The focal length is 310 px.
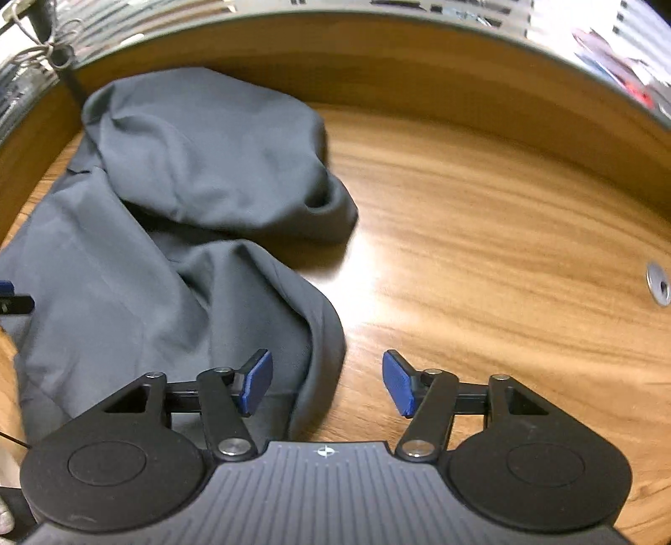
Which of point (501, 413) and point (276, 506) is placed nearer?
point (276, 506)

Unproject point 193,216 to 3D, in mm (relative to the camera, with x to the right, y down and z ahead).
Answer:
(-120, -61, 229)

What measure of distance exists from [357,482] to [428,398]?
37mm

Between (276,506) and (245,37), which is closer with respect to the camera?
(276,506)

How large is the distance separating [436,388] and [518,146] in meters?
0.361

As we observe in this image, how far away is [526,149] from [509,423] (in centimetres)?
37.5

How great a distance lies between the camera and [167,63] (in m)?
0.322

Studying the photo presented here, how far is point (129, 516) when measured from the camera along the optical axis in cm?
3.1

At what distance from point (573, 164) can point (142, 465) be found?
467mm

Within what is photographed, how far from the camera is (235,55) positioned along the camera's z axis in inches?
11.97

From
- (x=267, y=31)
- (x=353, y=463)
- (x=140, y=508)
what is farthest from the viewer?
(x=267, y=31)

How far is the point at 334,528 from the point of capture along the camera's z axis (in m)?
0.038

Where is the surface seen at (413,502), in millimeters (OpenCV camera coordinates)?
(12, 36, 43)

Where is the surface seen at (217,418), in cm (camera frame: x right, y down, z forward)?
(-3.0, 3.1, 6.7)

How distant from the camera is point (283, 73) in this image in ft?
1.056

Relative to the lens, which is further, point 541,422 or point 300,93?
point 300,93

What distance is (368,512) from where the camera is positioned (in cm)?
4.1

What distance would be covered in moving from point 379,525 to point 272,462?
0.081 feet

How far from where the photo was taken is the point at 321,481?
0.049 m

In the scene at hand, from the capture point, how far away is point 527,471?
0.045 metres

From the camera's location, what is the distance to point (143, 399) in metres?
0.079

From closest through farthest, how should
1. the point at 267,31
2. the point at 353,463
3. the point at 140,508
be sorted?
the point at 140,508
the point at 353,463
the point at 267,31
